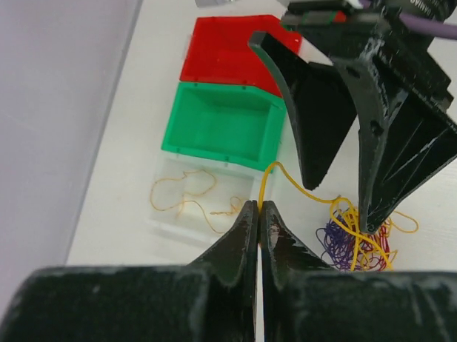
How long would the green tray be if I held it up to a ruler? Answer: 18.3 cm
